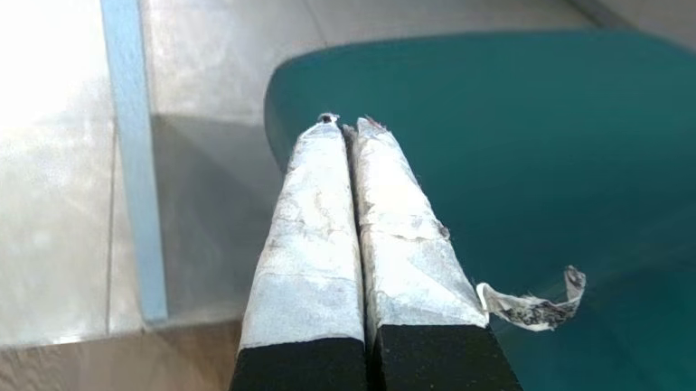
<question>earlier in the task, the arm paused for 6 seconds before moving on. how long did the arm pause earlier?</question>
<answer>it paused for 6 seconds.</answer>
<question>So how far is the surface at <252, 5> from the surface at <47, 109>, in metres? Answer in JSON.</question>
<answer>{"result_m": 0.81}</answer>
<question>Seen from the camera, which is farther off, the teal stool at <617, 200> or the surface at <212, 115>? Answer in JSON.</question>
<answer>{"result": "surface at <212, 115>"}</answer>
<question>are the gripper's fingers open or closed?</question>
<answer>they're closed, or very nearly so.</answer>
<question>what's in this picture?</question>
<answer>a gripper with two fingers wrapped in worn white tape is over a smooth teal surface that looks like a seat, with a pale tiled floor and a light blue-grey bar off to the left.</answer>
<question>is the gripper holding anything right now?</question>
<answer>no, nothing between the fingers</answer>
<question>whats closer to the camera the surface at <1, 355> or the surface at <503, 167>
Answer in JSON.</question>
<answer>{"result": "surface at <503, 167>"}</answer>
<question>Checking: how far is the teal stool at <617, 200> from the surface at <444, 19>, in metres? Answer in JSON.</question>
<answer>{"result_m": 1.75}</answer>
